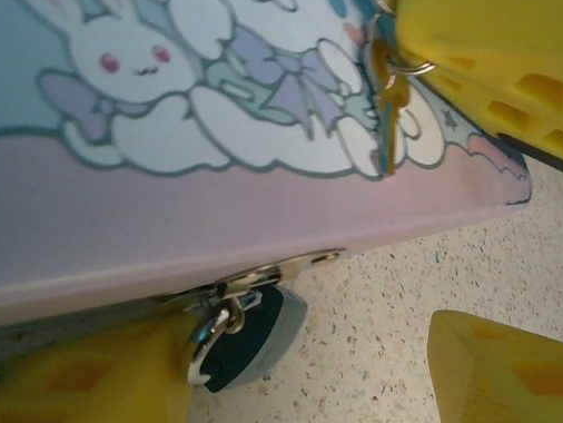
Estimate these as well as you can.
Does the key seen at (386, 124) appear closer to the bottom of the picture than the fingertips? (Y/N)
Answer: N
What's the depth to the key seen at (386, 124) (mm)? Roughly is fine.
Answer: ~75 millimetres
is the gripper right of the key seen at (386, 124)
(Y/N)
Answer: N
